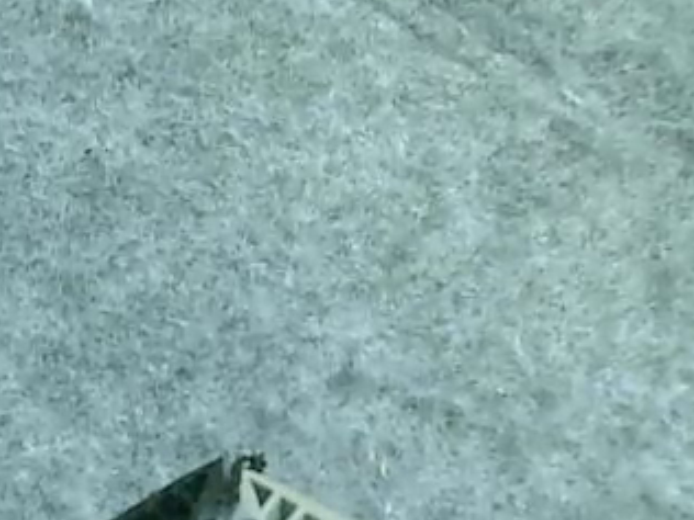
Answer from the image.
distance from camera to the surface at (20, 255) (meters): 0.170
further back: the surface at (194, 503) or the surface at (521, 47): surface at (521, 47)
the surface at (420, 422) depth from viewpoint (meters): 0.164
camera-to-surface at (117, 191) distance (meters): 0.174
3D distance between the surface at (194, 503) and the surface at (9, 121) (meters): 0.087
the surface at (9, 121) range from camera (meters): 0.177
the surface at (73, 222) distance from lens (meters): 0.172
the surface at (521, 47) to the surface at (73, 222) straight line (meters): 0.085
